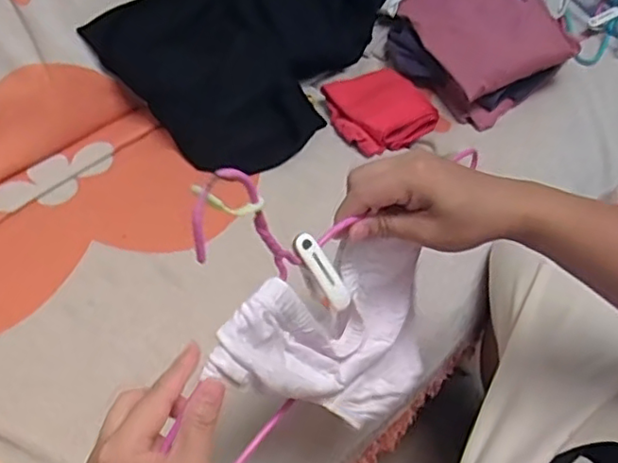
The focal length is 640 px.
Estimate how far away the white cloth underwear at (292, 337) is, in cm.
49.6
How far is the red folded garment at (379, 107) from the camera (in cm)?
85.5
